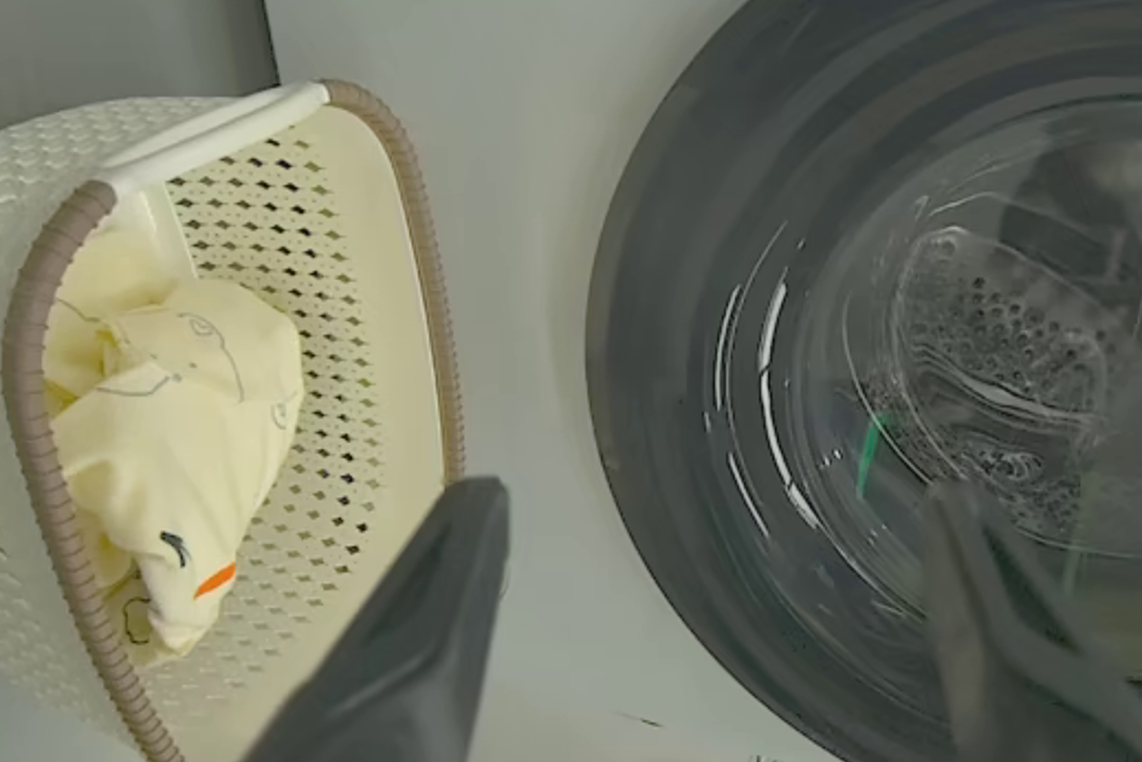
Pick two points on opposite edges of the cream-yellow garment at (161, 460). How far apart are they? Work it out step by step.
Physical span ~ 14.3 cm
Edge pixels: (116, 584), (227, 285)
Span in pixels = sqrt((227 - 116)**2 + (584 - 285)**2) = 319 px
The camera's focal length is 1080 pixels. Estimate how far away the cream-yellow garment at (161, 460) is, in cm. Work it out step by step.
Depth = focal length * physical span / span in pixels = 1080 * 14.3 / 319 = 48.4 cm
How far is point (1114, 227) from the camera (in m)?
0.464
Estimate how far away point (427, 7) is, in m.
0.472
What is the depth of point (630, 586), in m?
0.607
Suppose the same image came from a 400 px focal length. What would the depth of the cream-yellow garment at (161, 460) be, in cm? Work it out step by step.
Depth = focal length * physical span / span in pixels = 400 * 14.3 / 319 = 17.9 cm
